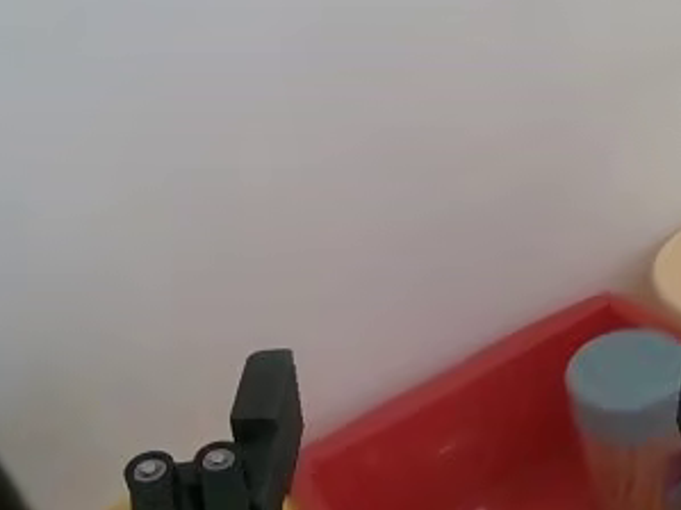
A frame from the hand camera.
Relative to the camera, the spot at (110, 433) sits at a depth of 369 mm.
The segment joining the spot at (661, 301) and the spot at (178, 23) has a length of 239 mm.
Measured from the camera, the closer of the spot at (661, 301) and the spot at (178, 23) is the spot at (178, 23).
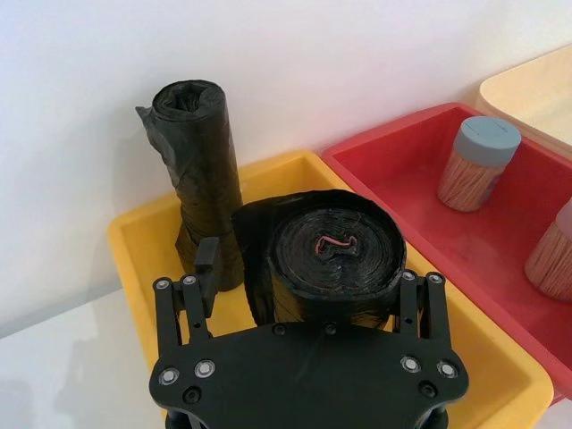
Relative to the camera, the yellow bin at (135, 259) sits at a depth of 255 mm.
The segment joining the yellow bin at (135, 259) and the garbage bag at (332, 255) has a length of 173 mm.
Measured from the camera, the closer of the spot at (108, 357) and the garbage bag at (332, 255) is the garbage bag at (332, 255).
